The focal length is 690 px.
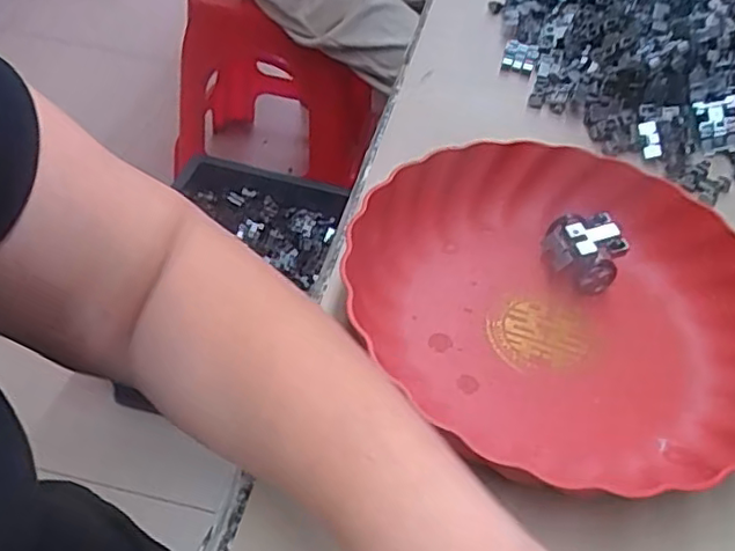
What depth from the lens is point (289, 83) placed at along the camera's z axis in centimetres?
185.0

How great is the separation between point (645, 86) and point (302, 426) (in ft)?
1.571

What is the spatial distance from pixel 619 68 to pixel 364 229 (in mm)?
331

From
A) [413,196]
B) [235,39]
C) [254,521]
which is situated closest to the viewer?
[254,521]

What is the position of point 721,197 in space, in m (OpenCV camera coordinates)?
(0.275, -0.061, 0.539)

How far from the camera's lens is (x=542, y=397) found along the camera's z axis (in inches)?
15.09

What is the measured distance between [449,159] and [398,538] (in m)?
0.296

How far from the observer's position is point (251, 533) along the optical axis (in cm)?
31.8

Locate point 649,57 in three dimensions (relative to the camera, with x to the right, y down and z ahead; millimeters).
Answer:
(236, -183, 582)

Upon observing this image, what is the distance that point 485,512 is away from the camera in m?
0.231

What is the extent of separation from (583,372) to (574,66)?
1.110 feet

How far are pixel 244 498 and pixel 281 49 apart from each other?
1154 millimetres

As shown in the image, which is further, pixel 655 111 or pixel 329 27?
pixel 329 27

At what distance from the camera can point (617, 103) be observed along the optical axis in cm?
59.1

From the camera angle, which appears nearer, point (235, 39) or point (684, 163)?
point (684, 163)

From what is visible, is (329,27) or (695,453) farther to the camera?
(329,27)

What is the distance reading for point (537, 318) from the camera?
16.74 inches

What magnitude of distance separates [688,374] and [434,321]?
0.151 meters

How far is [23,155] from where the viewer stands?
22.6cm

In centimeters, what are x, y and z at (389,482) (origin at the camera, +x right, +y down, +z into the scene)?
(0.7, 6.9, 23.3)

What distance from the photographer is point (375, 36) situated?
120.7 centimetres

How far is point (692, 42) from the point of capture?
0.577m

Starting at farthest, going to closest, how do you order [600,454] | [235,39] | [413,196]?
[235,39], [413,196], [600,454]
